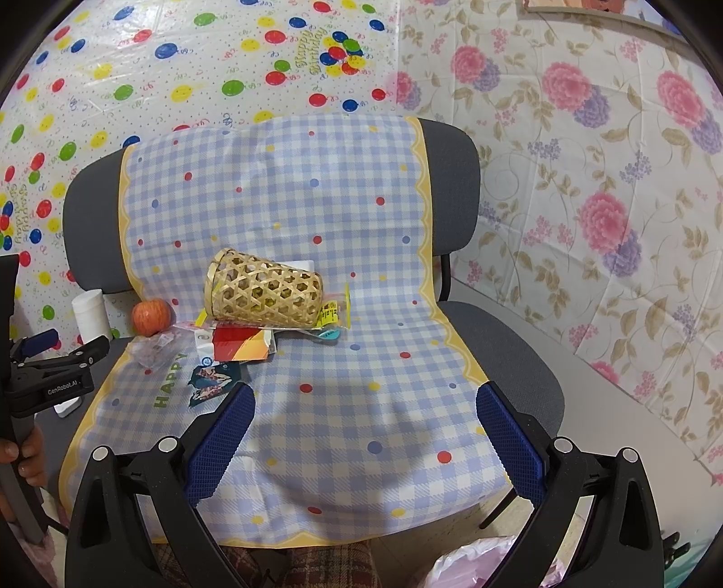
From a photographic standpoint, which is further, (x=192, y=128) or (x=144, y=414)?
(x=192, y=128)

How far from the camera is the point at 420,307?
20.19 inches

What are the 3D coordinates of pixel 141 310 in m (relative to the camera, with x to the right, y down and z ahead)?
(-0.401, 0.004, 0.384)

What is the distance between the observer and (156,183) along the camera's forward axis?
1.146ft

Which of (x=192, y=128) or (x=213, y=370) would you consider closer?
(x=213, y=370)

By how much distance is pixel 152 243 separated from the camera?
0.377 meters

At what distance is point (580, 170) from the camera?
35.5 cm

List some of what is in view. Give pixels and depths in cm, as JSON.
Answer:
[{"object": "woven bamboo basket", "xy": [265, 294], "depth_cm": 30.0}]

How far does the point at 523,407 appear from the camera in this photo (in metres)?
0.301

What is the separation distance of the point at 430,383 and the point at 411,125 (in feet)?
1.489

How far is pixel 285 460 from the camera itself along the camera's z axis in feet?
0.771

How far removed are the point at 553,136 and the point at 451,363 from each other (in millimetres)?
483

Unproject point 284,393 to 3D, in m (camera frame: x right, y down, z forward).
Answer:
(-0.095, 0.101, 0.309)

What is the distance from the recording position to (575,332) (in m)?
0.461

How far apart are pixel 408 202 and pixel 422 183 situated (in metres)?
0.047

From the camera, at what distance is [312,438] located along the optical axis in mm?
263

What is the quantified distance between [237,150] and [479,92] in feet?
1.781
